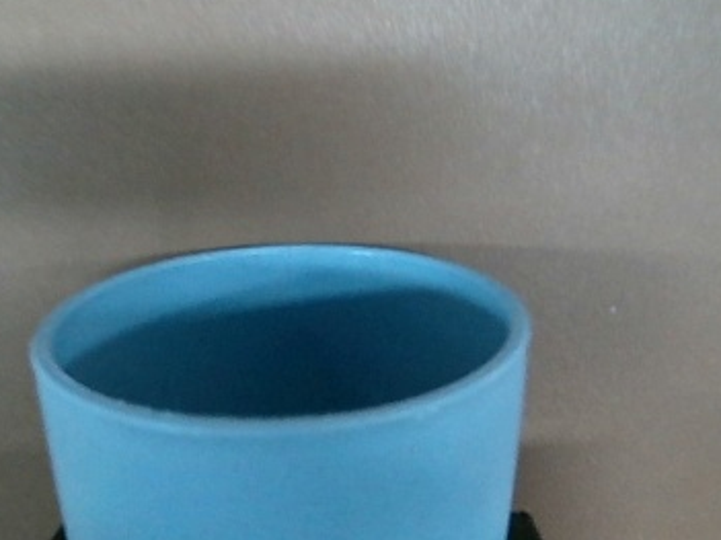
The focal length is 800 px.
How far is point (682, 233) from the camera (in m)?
0.16
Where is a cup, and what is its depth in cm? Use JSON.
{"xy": [286, 421], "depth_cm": 9.9}
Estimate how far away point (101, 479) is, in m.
0.11
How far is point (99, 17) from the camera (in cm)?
14.8
